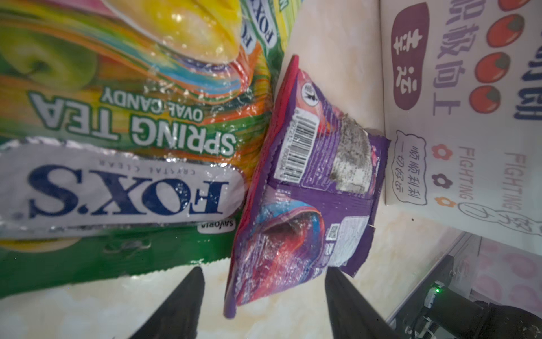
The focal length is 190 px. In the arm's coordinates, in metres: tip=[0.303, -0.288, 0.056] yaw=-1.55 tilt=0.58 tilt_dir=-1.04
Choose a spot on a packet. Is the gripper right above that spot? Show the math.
Packet: at (305, 230)
Where the gripper would land: (249, 261)
Error right in the picture: about 0.038 m
Error up in the picture: about 0.009 m
Picture right, in the arm's axes = (cos(yaw), sin(yaw)) = (cos(-1.55), sin(-1.55)) = (0.021, -1.000)
Picture up, in the arm's axes = (-sin(yaw), cos(yaw)) = (1.000, 0.021)
Move = error right * picture right + error up * picture up = 0.038 * (0.021, -1.000) + 0.009 * (1.000, 0.021) = (0.010, -0.038) m
Target = tip + move = (0.303, -0.288) + (0.010, -0.038) = (0.313, -0.326) m
Distance to move = sqrt(0.010^2 + (-0.038)^2) = 0.039 m
Lined up (within 0.02 m)? 0.039 >= 0.02, so no
